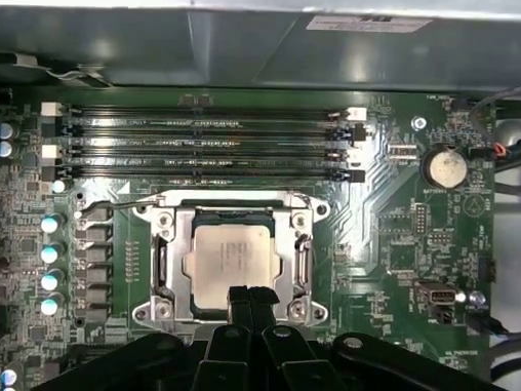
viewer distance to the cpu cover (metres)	0.210
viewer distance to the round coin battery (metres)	0.212
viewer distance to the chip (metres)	0.205
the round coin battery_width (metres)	0.023
